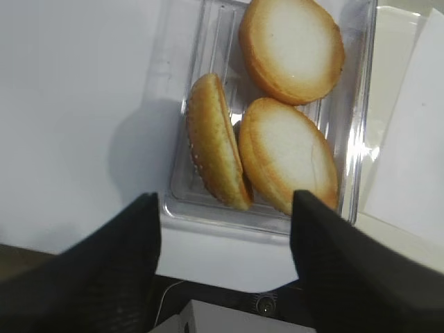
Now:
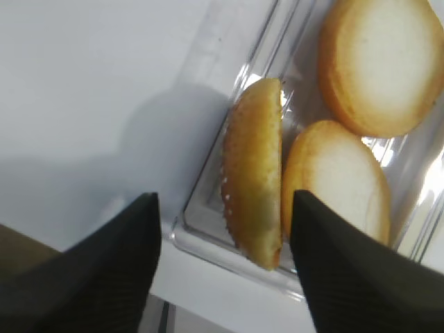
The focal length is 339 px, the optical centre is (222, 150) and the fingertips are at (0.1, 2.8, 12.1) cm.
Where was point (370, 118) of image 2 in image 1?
[293, 88]
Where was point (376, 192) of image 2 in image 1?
[316, 143]
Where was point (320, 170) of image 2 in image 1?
[264, 131]
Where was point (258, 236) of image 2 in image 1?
[230, 186]
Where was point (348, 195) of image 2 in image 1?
[292, 146]
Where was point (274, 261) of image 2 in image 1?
[246, 200]
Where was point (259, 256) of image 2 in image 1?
[233, 198]
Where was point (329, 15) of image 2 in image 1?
[241, 24]
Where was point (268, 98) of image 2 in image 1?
[207, 82]
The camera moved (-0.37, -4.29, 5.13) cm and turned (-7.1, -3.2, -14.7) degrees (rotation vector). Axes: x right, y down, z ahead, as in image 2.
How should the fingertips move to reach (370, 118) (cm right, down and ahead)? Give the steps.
Match in image 1: (293, 88)
Lens distortion: small
Corrected for the turn = (293, 88) rotated by (7.1, 3.2, 14.7) degrees = (335, 66)
Parallax in y = 66 - 118 = -52 px
Pixels from centre = 66 - 150 = -84 px
Depth = (focal length * move down - pixels from centre * move ahead) / parallax = (339 * (-4.29) - (-84) * 5.13) / (-52) = (-1454.31 - (-430.92)) / (-52) = -1023.39 / (-52) = 19.7 cm
Right of the camera = (x - centre x) * depth / focal length = (370 - 222) * 19.7 / 339 = 8.6 cm
Down from the camera = (y - centre y) * depth / focal length = (118 - 150) * 19.7 / 339 = -1.9 cm
Offset = (right, down, depth) - fingertips = (8.6, -1.9, 19.7) - (0.1, 2.8, 12.1) = (8.5, -4.7, 7.6) cm
Between the fingers? no
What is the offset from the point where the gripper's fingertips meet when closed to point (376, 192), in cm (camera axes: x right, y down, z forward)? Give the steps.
Match in image 1: (316, 143)
Lens distortion: small
Corrected for the turn = (316, 143) rotated by (7.1, 3.2, 14.7) degrees = (341, 128)
Parallax in y = 128 - 192 = -64 px
Pixels from centre = 128 - 150 = -22 px
Depth = (focal length * move down - pixels from centre * move ahead) / parallax = (339 * (-4.29) - (-22) * 5.13) / (-64) = (-1454.31 - (-112.86)) / (-64) = -1341.45 / (-64) = 21.0 cm
Right of the camera = (x - centre x) * depth / focal length = (376 - 222) * 21.0 / 339 = 9.5 cm
Down from the camera = (y - centre y) * depth / focal length = (192 - 150) * 21.0 / 339 = 2.6 cm
Offset = (right, down, depth) - fingertips = (9.5, 2.6, 21.0) - (0.1, 2.8, 12.1) = (9.4, -0.2, 8.9) cm
Between the fingers? no
